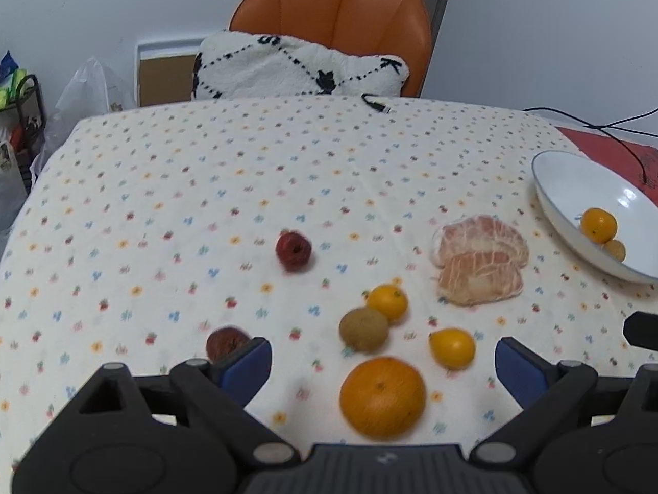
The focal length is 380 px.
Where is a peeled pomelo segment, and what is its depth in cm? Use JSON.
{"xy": [472, 278], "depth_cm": 26.4}
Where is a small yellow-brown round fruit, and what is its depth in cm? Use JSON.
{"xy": [362, 329], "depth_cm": 20.7}
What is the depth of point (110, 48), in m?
1.100
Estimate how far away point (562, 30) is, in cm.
100.7
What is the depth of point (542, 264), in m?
0.316
